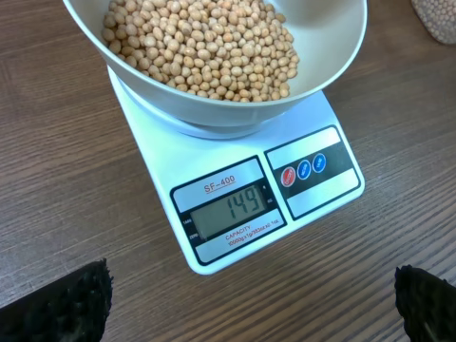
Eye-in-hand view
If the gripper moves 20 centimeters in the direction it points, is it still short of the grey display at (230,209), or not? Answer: No.
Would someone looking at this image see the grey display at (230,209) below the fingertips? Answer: No.
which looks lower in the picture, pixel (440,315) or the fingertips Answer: Pixel (440,315).
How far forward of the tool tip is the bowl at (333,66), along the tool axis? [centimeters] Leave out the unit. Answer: 11.7
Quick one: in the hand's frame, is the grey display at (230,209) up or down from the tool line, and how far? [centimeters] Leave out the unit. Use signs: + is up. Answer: -4.6
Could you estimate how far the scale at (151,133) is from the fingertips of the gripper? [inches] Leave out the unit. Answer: 5.9
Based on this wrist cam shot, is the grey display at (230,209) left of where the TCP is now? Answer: Yes.
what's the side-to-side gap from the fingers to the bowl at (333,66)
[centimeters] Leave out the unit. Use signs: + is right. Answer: 4.3
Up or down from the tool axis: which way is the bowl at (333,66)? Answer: up
